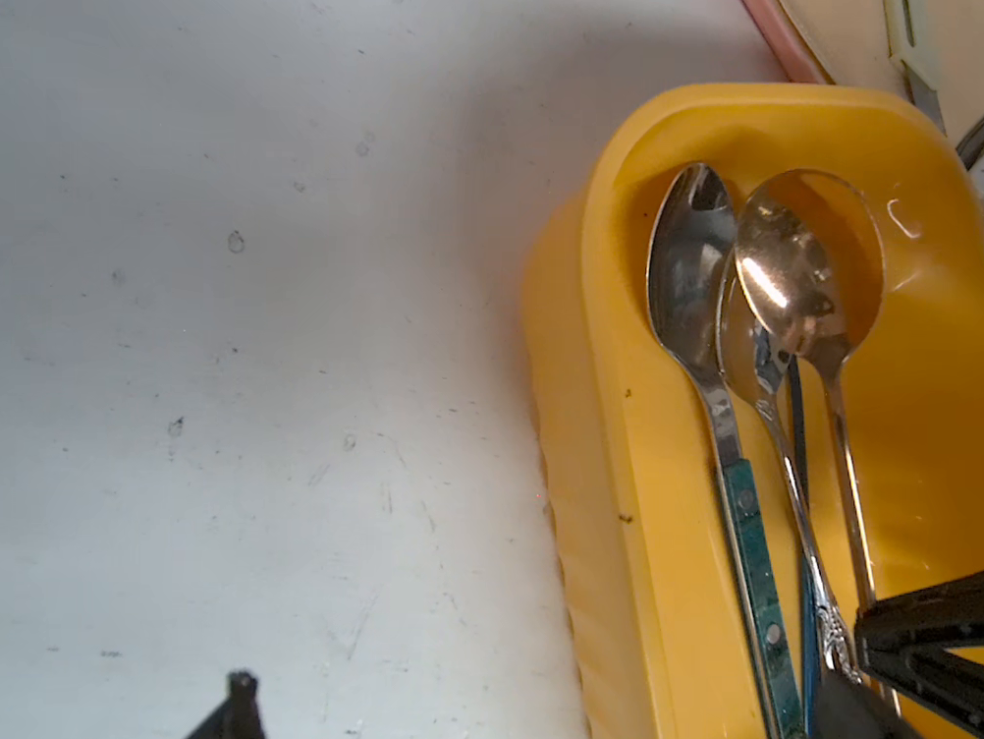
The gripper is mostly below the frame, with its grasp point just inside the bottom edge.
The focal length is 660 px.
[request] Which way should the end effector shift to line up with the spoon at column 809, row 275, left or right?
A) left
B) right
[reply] B)
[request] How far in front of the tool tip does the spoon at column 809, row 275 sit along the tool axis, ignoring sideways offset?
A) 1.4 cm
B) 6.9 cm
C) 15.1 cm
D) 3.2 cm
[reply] C)
